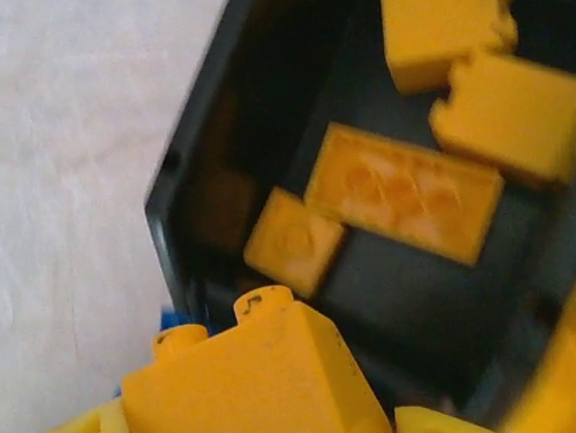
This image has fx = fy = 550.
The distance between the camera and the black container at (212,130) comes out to 174 millimetres.
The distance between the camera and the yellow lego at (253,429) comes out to 75 millimetres.
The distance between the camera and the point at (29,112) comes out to 295 millimetres.
